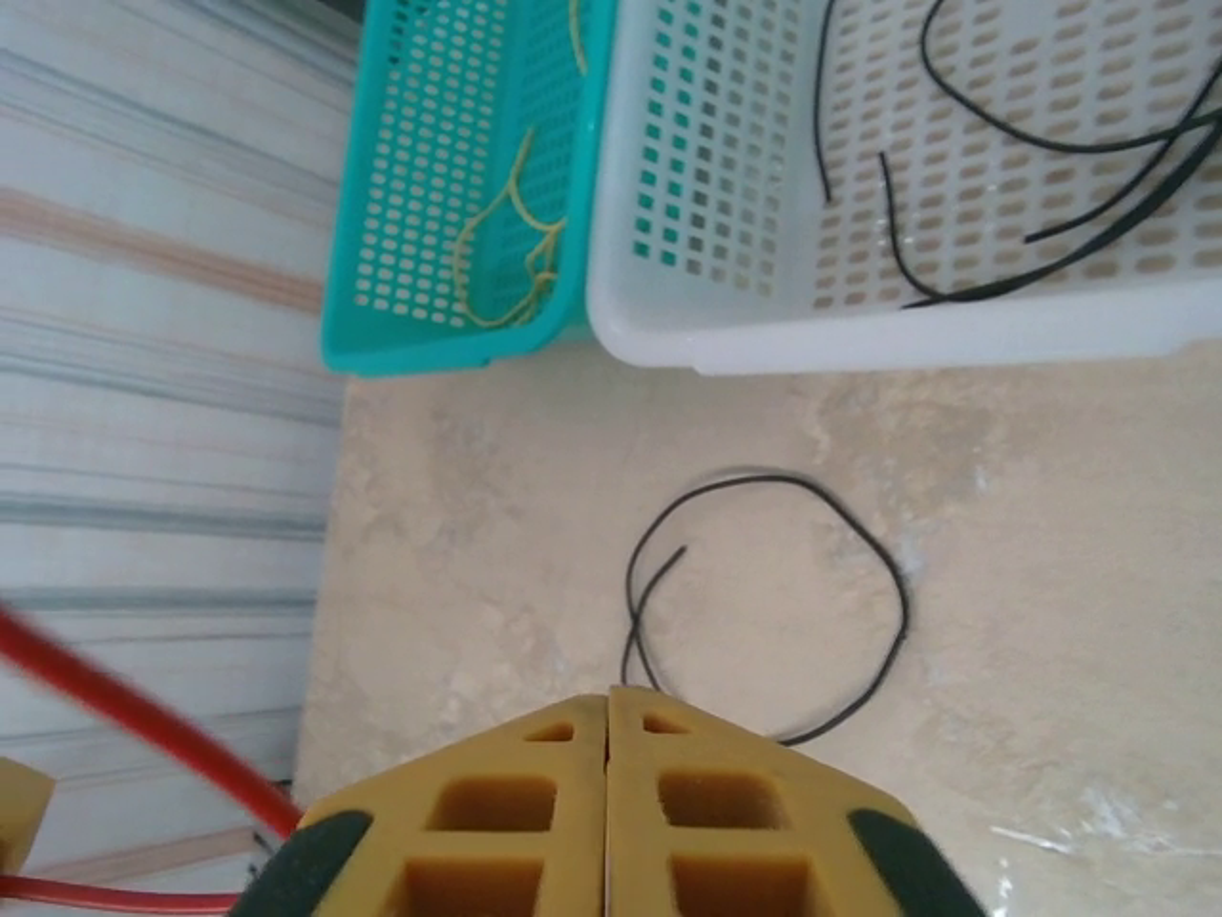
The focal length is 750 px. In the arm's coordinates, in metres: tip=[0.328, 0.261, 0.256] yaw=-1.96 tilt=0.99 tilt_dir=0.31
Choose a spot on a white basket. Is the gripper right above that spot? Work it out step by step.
White basket: pixel (728, 272)
Where the gripper would land: (1094, 664)
Error right in the picture ≈ -0.113 m
Error up in the picture ≈ 0.169 m
Picture right, in the arm's axes = (cos(yaw), sin(yaw)) = (cos(-1.96), sin(-1.96)) = (-0.379, -0.925)
Picture up, in the arm's axes = (-sin(yaw), cos(yaw)) = (0.925, -0.379)
Move = error right × picture right + error up × picture up = -0.113 × (-0.379, -0.925) + 0.169 × (0.925, -0.379) = (0.199, 0.040) m
New position = tip + move = (0.328, 0.261) + (0.199, 0.040) = (0.527, 0.301) m
Length of the move = √(0.199² + 0.040²) = 0.203 m
Lined up (within 0.02 m)? 0.203 ≥ 0.02, so no
